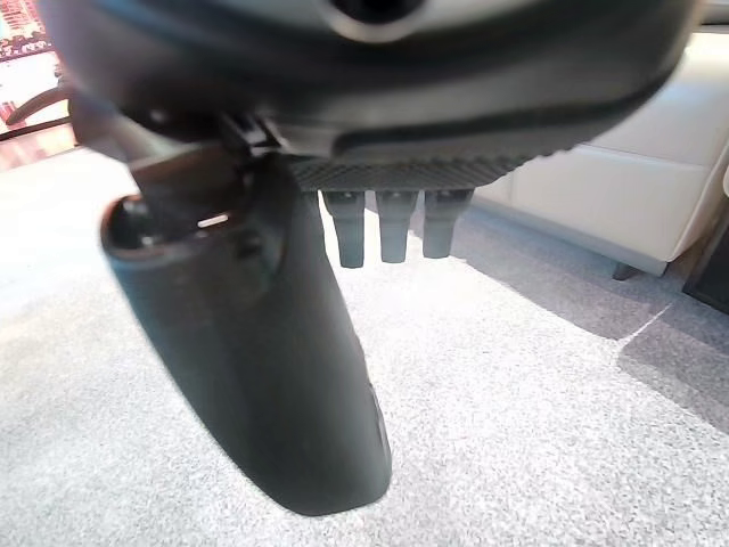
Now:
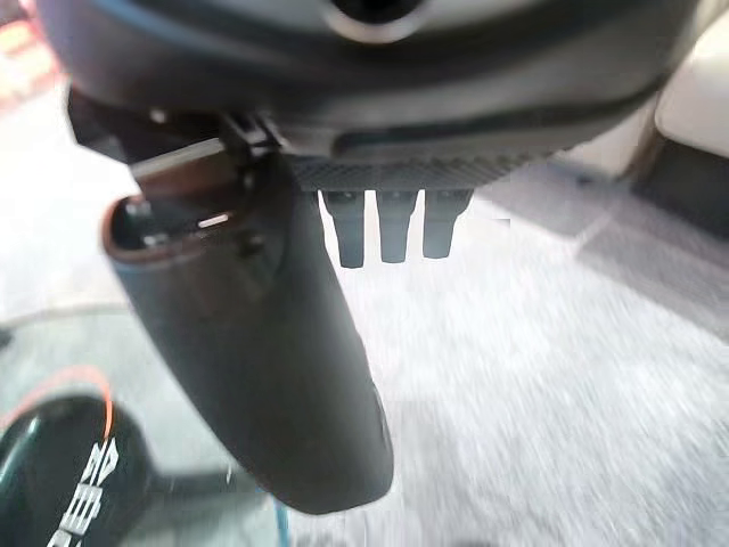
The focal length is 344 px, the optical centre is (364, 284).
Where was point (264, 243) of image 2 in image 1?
on the gripper
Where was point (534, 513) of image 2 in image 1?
out of view
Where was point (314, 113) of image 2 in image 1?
on the gripper
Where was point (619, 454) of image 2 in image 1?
out of view
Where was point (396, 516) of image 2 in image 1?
out of view
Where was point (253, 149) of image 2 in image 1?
on the gripper
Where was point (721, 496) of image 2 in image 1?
out of view
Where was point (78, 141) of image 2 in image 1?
on the gripper
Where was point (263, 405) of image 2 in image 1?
on the gripper
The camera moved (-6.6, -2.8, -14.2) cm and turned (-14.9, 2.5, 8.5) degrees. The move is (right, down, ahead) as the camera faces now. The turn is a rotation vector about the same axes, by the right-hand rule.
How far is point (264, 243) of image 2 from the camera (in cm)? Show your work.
In image 1: it moves with the camera, so can't triangulate
Estimated depth ≈ 6.2 cm
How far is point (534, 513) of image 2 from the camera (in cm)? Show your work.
In image 1: out of view, so can't triangulate
Estimated depth ≈ 43.8 cm
